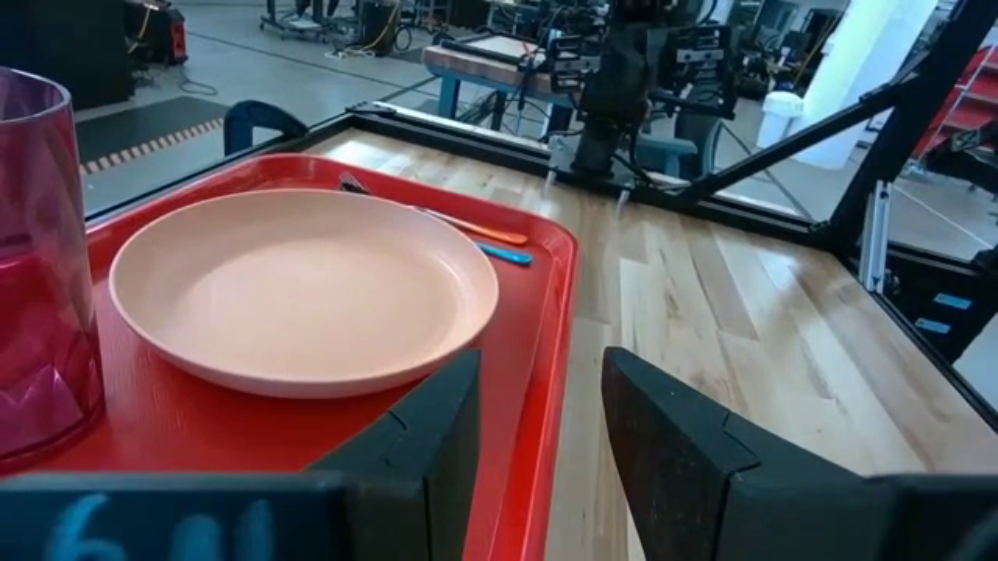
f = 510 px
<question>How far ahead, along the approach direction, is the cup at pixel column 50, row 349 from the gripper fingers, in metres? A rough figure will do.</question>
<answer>0.10 metres</answer>
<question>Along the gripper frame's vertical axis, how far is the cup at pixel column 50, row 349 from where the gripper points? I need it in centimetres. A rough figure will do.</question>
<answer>down: 5 centimetres</answer>
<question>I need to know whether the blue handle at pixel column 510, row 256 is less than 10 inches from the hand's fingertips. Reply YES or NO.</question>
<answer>NO</answer>
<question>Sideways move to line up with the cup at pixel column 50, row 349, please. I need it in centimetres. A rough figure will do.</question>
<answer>left: 21 centimetres</answer>
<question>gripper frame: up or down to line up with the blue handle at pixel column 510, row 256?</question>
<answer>down</answer>
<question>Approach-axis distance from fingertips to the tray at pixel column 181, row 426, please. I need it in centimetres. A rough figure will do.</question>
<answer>13 centimetres</answer>
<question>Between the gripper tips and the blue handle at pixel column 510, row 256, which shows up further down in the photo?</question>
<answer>the gripper tips</answer>
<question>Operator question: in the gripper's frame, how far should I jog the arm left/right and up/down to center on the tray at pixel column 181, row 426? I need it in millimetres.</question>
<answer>left: 180 millimetres, then down: 105 millimetres</answer>
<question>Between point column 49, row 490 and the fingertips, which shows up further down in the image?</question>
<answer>point column 49, row 490</answer>
